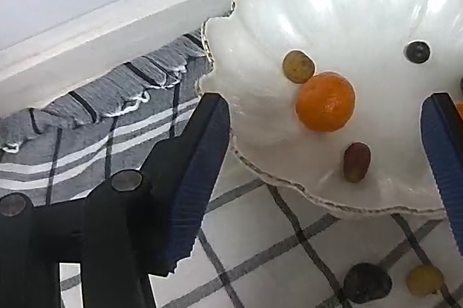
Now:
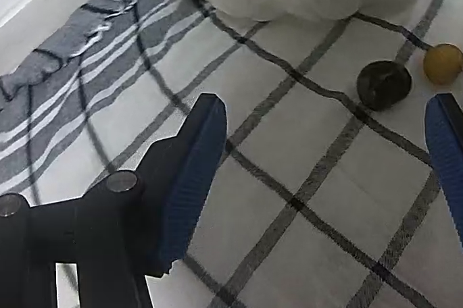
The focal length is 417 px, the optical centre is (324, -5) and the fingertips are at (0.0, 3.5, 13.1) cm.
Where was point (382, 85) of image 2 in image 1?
[365, 287]
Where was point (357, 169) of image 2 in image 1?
out of view
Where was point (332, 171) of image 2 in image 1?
out of view
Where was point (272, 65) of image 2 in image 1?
[284, 217]
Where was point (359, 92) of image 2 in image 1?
[345, 282]
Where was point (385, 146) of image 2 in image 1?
out of view
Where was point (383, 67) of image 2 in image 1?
[371, 270]
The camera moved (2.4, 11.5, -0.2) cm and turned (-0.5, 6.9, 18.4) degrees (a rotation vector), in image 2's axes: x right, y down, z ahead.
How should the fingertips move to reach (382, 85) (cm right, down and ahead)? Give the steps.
Same point in image 1: (365, 287)
Lens distortion: too large to triangulate
Depth ≈ 21.0 cm
Right of the camera = (x − centre x) × depth / focal length = (382 − 324) × 21.0 / 417 = 2.9 cm
Down from the camera = (y − centre y) × depth / focal length = (85 − (-5)) × 21.0 / 417 = 4.5 cm
Offset = (right, down, depth) − fingertips = (2.9, 4.5, 21.0) − (0.0, 3.5, 13.1) = (2.9, 1.0, 7.9) cm
Would the fingertips close on that exact spot? no
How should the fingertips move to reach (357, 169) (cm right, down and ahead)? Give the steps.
Same point in image 1: out of view, so can't triangulate
Depth ≈ 19.4 cm
Right of the camera ≈ 1.6 cm
Down from the camera ≈ 8.7 cm
Offset = (right, down, depth) − fingertips = (1.6, 8.7, 19.4) − (0.0, 3.5, 13.1) = (1.6, 5.2, 6.3) cm
Would the fingertips close on that exact spot? no
